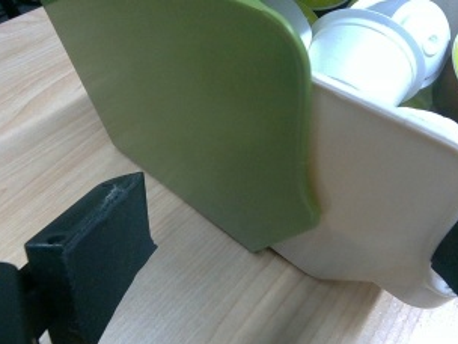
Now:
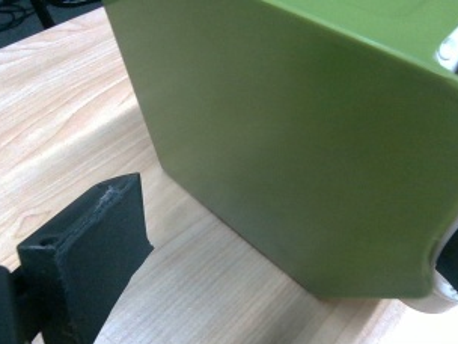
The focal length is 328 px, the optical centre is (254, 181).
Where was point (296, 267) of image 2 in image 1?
[229, 224]
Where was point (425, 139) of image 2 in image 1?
[266, 71]
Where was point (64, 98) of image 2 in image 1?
[21, 86]
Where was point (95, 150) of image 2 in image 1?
[51, 132]
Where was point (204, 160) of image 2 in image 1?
[140, 129]
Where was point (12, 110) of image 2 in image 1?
out of view
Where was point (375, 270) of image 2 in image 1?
[278, 209]
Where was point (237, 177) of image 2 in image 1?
[166, 140]
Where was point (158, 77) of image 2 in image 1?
[88, 51]
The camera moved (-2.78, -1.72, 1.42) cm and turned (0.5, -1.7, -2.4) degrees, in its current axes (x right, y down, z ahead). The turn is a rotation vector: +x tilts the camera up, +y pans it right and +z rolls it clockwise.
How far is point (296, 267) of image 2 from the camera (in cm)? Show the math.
Match in image 1: (229, 224)
Lens distortion: small
Without the rotation = (229, 224) rotated by (-0.5, 1.7, 2.4) degrees = (237, 226)
Disparity in x = 237 - 296 = -59 px
Pixels from centre = 237 - 254 = -17 px
Depth = (focal length * move right - pixels from centre * move ahead) / disparity = (328 * (-2.78) - (-17) * 1.42) / (-59) = (-911.84 - (-24.14)) / (-59) = -887.7 / (-59) = 15.0 cm
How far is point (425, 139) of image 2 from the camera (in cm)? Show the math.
Match in image 1: (266, 71)
Lens distortion: small
Without the rotation = (266, 71) rotated by (-0.5, 1.7, 2.4) degrees = (280, 75)
Disparity in x = 280 - 425 = -145 px
Pixels from centre = 280 - 254 = 26 px
Depth = (focal length * move right - pixels from centre * move ahead) / disparity = (328 * (-2.78) - 26 * 1.42) / (-145) = (-911.84 - 36.92) / (-145) = -948.76 / (-145) = 6.5 cm
